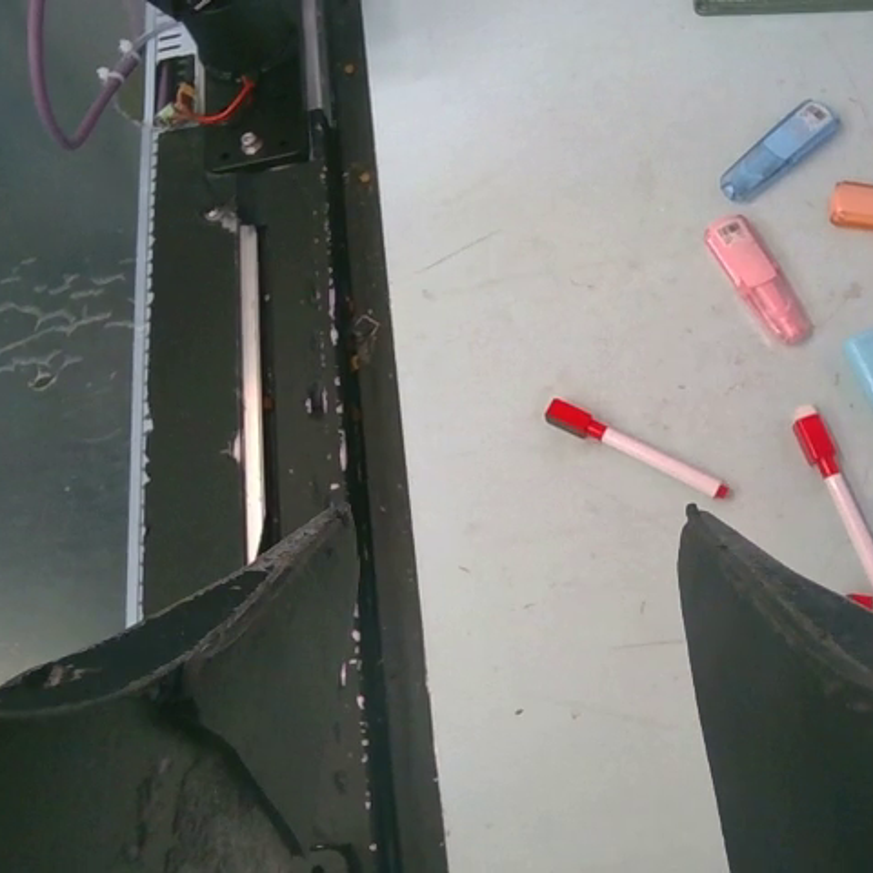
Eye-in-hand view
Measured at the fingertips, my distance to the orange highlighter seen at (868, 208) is 38.8 cm.
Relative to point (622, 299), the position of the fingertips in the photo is lower.
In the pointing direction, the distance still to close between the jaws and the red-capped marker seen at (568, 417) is 19.5 cm.
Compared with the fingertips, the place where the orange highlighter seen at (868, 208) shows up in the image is higher.
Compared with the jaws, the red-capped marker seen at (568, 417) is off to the right.
